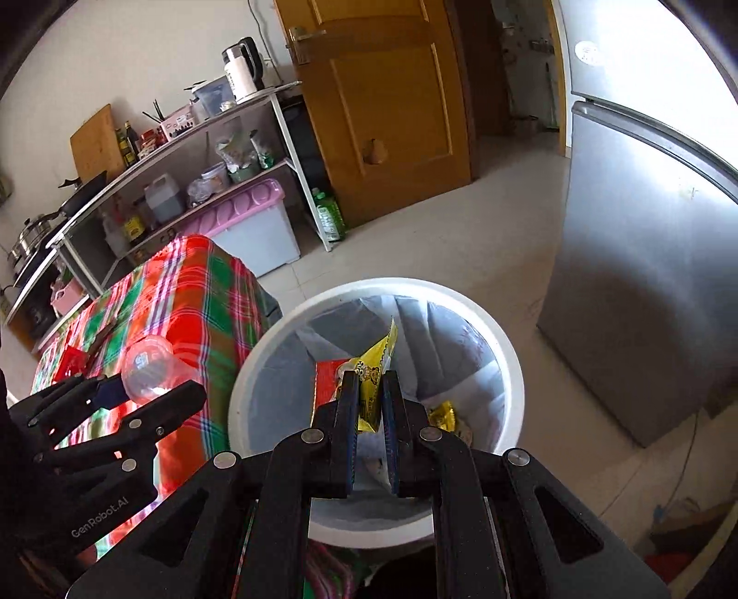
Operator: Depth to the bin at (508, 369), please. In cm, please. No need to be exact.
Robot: 19 cm
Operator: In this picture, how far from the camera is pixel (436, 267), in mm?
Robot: 996 mm
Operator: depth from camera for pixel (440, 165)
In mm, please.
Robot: 1252 mm
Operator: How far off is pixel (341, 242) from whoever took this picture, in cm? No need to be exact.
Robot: 123 cm
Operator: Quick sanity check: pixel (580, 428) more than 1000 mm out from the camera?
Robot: no
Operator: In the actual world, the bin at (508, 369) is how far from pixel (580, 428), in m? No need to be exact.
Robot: 0.56 m
